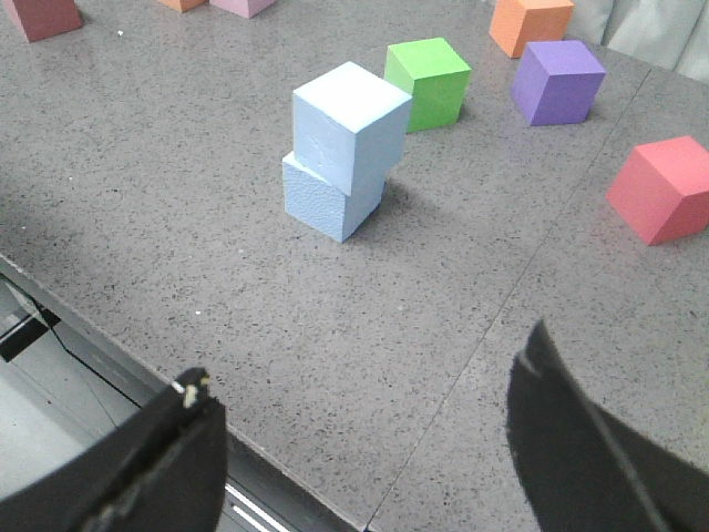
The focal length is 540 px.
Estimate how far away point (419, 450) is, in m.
0.341
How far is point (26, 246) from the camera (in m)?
0.421
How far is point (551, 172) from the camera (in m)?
0.522
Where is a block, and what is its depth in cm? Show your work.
Position in the image: (658, 193)
Opposite edges: (651, 143), (670, 239)
Size in the image = √((670 − 651)² + (239 − 143)²) = 98 px
True size ≈ 8.4 cm
Distance = focal length × true size ÷ size in the image = 540 × 8.4 ÷ 98 = 46.3 cm
